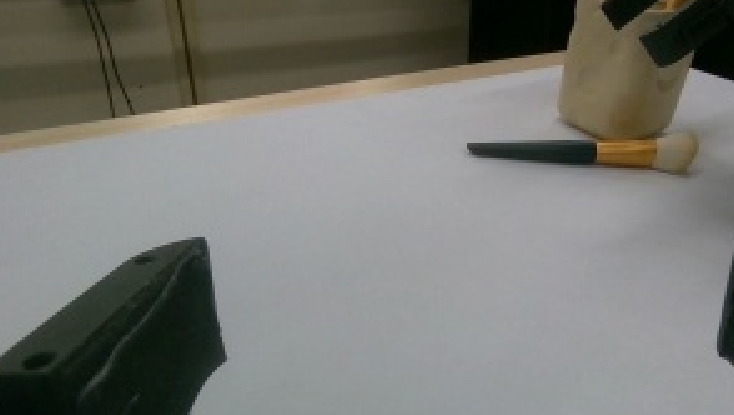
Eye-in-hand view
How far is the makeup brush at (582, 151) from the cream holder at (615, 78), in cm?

6.9 cm

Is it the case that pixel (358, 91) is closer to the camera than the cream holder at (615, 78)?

No

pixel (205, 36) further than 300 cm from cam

No

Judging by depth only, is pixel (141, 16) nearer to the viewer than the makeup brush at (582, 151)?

No

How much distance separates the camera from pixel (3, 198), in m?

0.354 m

